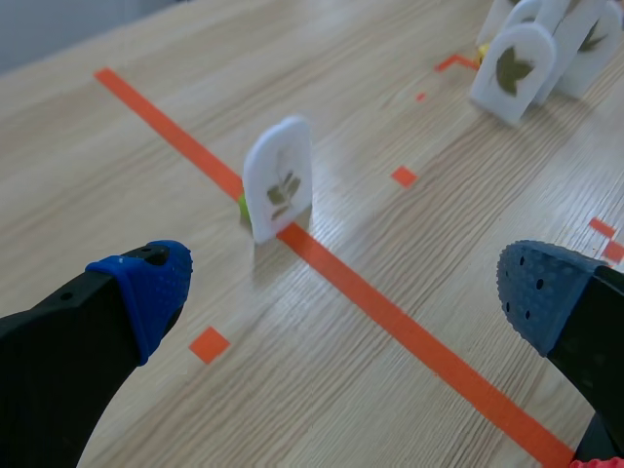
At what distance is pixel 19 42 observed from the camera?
0.72m

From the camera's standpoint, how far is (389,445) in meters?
0.23

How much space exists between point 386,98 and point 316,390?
305 millimetres

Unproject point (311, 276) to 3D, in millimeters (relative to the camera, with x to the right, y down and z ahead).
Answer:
(-3, 26, 287)

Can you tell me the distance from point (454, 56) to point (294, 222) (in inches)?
12.25

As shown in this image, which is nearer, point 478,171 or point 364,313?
point 364,313

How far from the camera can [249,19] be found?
0.48 meters

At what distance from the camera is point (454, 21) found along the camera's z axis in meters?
0.50

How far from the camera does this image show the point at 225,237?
0.30 m

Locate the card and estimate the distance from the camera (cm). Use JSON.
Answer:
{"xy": [278, 179], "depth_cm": 26.6}

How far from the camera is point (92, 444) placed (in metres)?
0.22

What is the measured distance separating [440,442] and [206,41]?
0.47 metres

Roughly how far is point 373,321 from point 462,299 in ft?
0.23

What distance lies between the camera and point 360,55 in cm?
44.9

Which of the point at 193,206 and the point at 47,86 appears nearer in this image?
the point at 193,206

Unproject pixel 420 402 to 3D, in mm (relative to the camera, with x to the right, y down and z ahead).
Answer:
(66, 102, 241)

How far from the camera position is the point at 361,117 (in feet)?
1.27

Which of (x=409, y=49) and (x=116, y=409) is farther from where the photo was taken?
(x=409, y=49)
